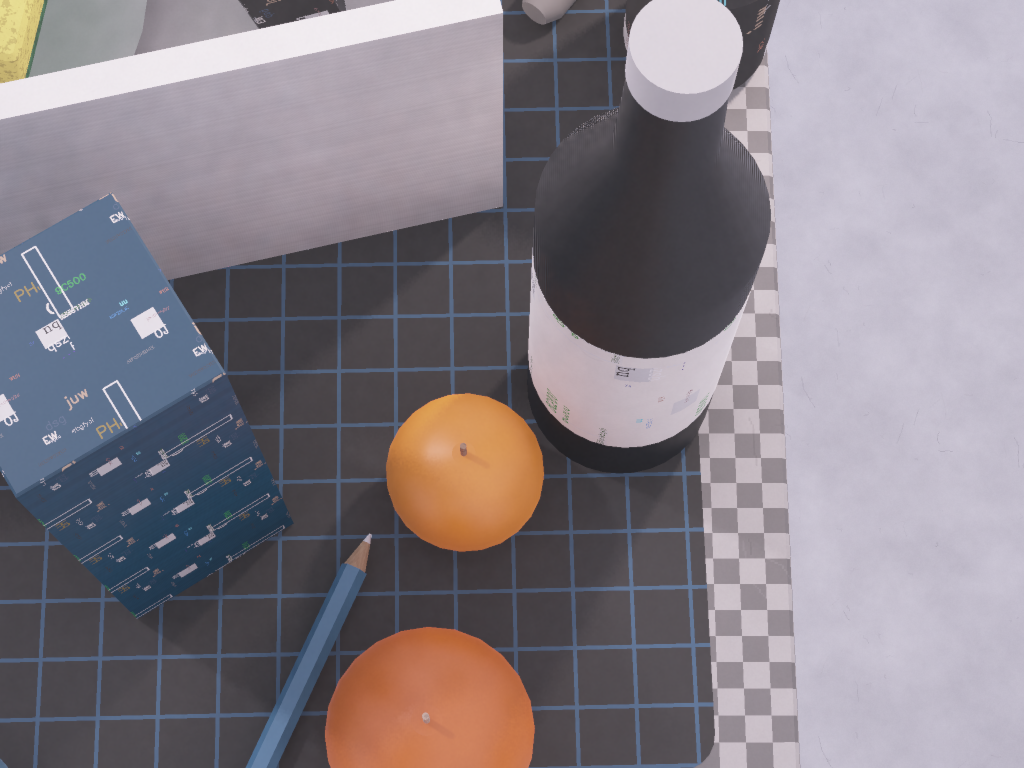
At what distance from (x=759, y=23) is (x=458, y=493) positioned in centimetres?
22.9

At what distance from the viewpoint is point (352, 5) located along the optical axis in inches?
32.93

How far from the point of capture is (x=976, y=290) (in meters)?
1.603

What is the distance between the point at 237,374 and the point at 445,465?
0.118 m

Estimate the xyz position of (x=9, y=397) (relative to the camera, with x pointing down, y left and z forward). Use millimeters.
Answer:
(4, 152, 576)

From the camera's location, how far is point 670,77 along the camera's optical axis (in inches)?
19.59

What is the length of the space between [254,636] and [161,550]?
0.076 meters

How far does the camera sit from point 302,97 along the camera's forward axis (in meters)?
0.673

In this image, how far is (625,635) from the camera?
2.482 ft

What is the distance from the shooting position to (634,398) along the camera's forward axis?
676mm

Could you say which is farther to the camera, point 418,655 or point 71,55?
point 71,55

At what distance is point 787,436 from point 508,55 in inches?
31.03

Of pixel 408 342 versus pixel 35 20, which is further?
pixel 408 342

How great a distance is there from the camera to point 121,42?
80.6cm

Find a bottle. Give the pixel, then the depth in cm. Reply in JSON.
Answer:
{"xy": [645, 249], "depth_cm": 57.5}

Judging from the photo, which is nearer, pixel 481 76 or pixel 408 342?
pixel 481 76

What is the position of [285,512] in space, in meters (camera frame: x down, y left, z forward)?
(0.051, 0.089, 0.748)

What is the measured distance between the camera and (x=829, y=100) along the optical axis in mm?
1655
